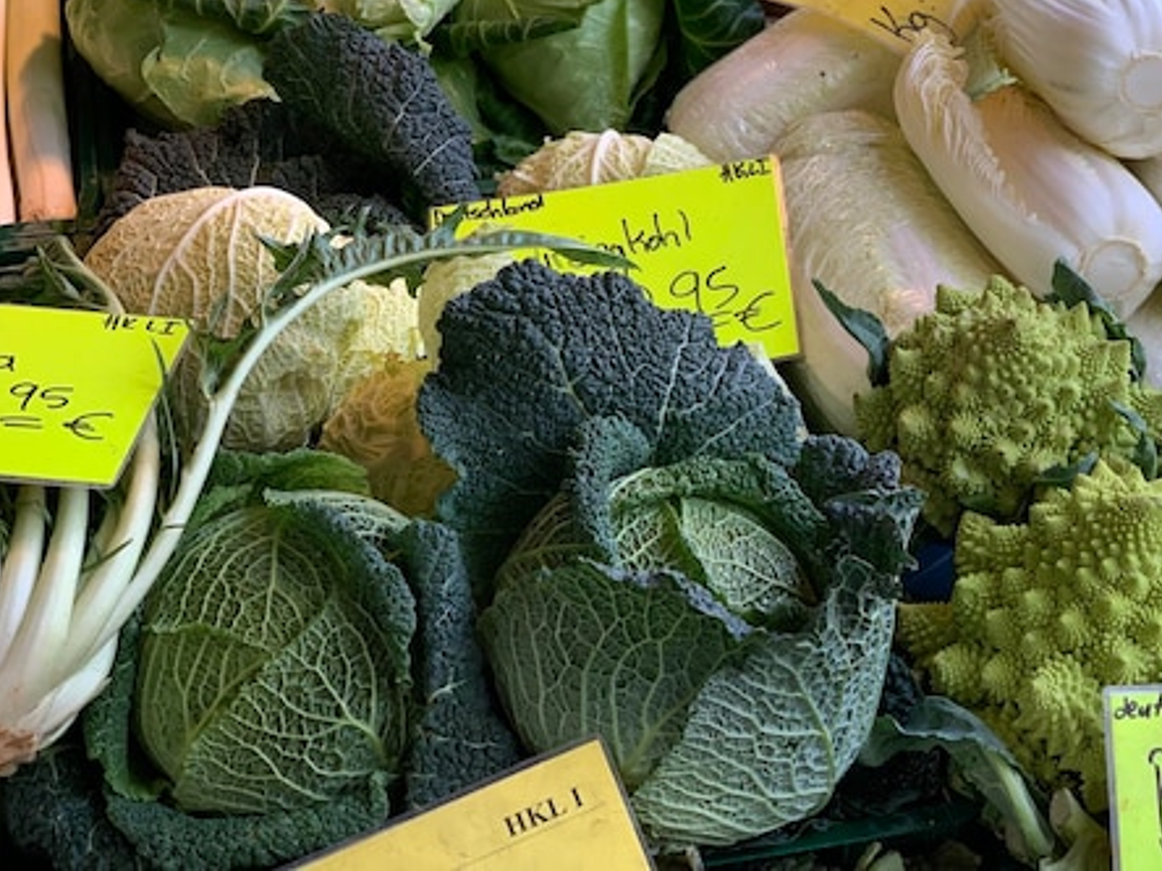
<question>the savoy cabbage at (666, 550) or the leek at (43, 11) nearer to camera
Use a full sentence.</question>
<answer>Comparing the savoy cabbage at (666, 550) and the leek at (43, 11), the smaller distance from the camera belongs to the savoy cabbage.</answer>
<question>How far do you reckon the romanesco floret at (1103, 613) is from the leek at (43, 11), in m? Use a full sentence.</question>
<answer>distance from the romanesco floret at (1103, 613) to the leek at (43, 11) is roughly 0.795 m</answer>
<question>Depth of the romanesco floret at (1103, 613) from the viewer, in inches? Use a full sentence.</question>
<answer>From the lens, the romanesco floret at (1103, 613) is about 41.3 in away.</answer>
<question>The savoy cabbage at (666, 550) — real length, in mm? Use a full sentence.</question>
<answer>The object referred to as the savoy cabbage at (666, 550) is roughly 249 mm long.</answer>
